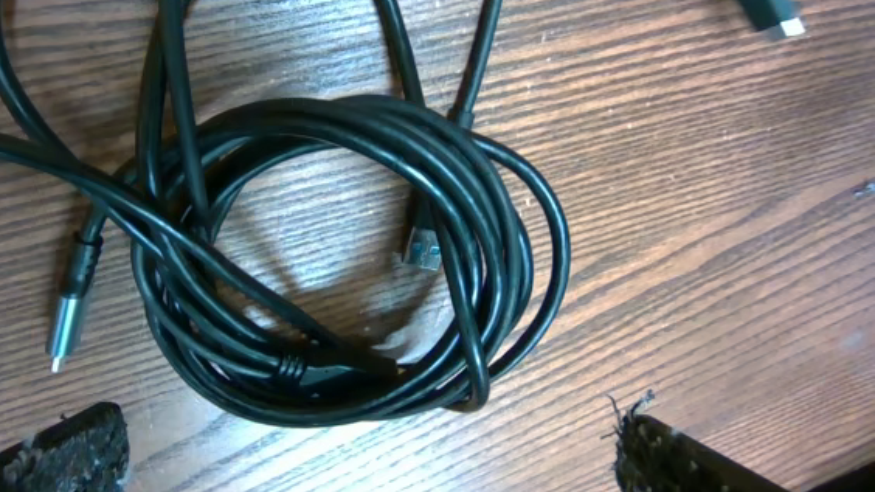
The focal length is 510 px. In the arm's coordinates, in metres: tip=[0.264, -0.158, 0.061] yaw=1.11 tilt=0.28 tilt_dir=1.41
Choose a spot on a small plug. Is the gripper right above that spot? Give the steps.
Small plug: pixel (84, 256)
Going straight down, the gripper lands at: (317, 281)
Gap right in the picture ~ -0.062 m
Gap up in the picture ~ 0.017 m
Picture right, in the arm's axes = (cos(yaw), sin(yaw)) = (cos(1.11), sin(1.11)) = (0.445, 0.896)
Picture up, in the arm's axes = (-sin(yaw), cos(yaw)) = (-0.896, 0.445)
Move = gap right * picture right + gap up * picture up = -0.062 * (0.445, 0.896) + 0.017 * (-0.896, 0.445) = (-0.043, -0.048) m
Target = tip + move = (0.264, -0.158) + (-0.043, -0.048) = (0.221, -0.206) m
Length of the move = sqrt((-0.043)**2 + (-0.048)**2) = 0.064 m
Lined up (within 0.02 m)? 0.064 >= 0.02, so no
